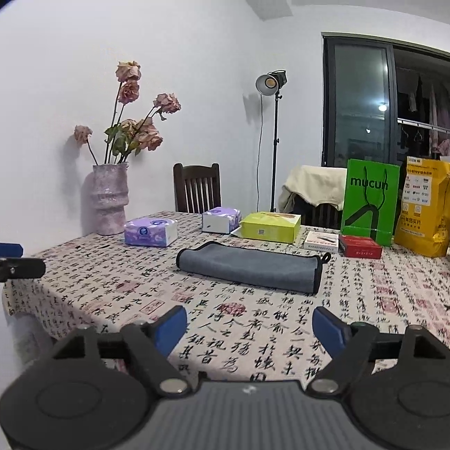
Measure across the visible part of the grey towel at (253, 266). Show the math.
Actual size ~ 28.9 cm
Opposite edges: (176, 258), (321, 273)
Size in the image = sqrt((321 - 176)**2 + (273 - 258)**2) = 146 px
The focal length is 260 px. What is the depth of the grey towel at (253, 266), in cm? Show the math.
Distance from the camera = focal length * actual size / size in the image = 260 * 28.9 / 146 = 51.5 cm
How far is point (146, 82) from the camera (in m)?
0.880
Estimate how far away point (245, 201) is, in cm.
204.6
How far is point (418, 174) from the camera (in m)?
0.651
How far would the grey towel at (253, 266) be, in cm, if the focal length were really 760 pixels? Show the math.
Distance from the camera = focal length * actual size / size in the image = 760 * 28.9 / 146 = 150.4 cm
